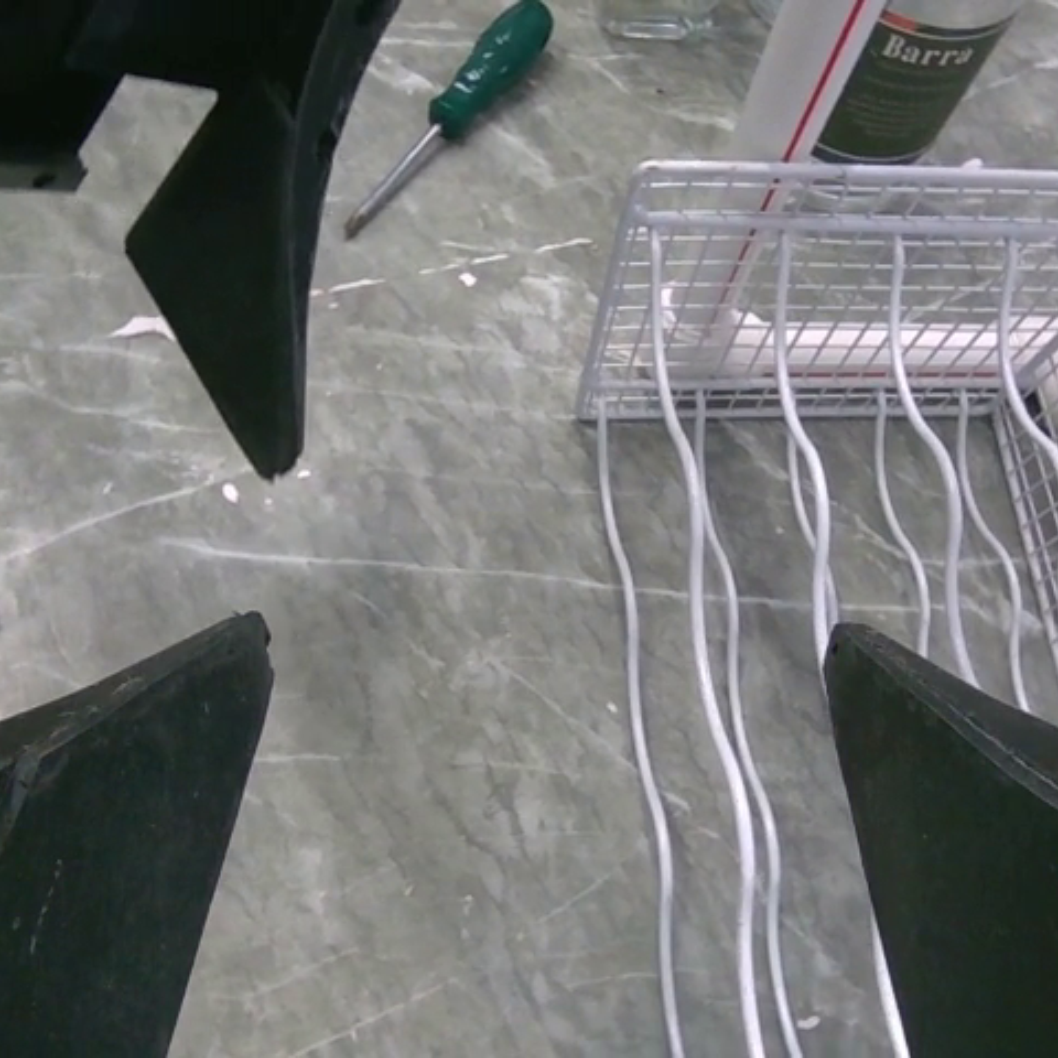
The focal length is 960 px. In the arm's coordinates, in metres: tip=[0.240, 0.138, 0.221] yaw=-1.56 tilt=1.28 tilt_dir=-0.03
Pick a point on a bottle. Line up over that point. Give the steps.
Bottle: pixel (922, 45)
Spot straight below the gripper: (480, 809)
Offset right in the image ≈ 0.160 m
Offset up in the image ≈ 0.289 m
Image right, in the arm's axes = (cos(yaw), sin(yaw)) = (cos(-1.56), sin(-1.56)) = (0.011, -1.000)
Image up, in the arm's axes = (-sin(yaw), cos(yaw)) = (1.000, 0.011)
Move = offset right × image right + offset up × image up = 0.160 × (0.011, -1.000) + 0.289 × (1.000, 0.011) = (0.291, -0.157) m
New position = tip + move = (0.240, 0.138) + (0.291, -0.157) = (0.531, -0.019) m
Length of the move = √(0.291² + (-0.157)²) = 0.331 m
Lined up before moving (within 0.02 m)? 0.331 ≥ 0.02, so no
